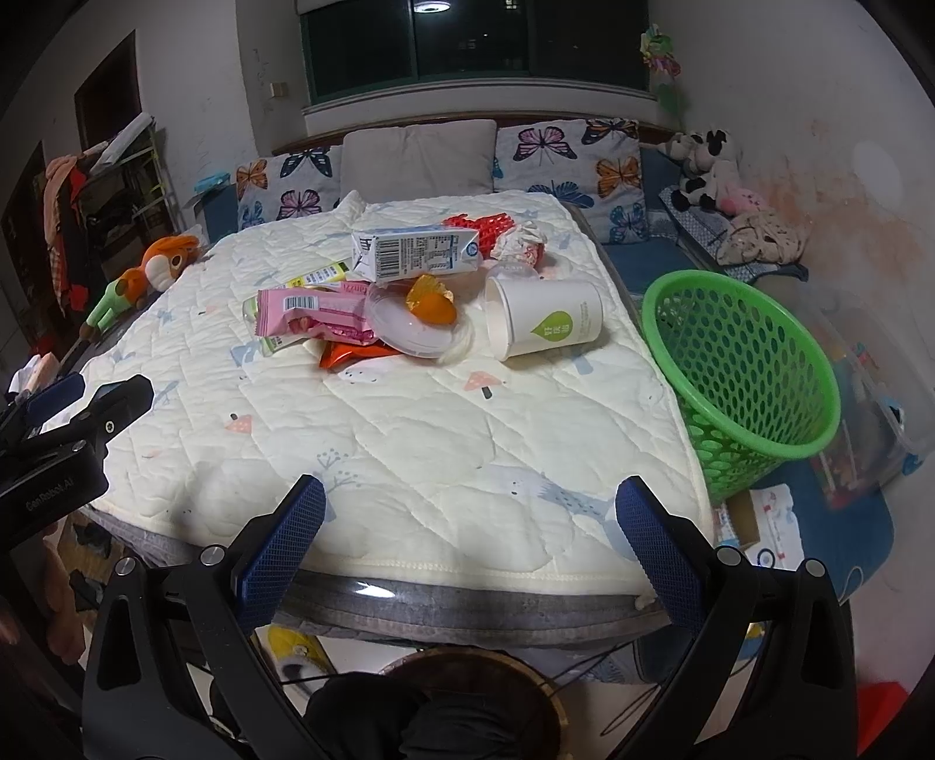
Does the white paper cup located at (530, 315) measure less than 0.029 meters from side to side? no
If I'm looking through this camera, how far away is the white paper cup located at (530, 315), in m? approx. 0.254 meters
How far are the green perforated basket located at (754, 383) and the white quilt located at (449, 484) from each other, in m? approx. 0.454 meters
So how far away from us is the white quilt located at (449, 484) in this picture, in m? approx. 0.220 meters
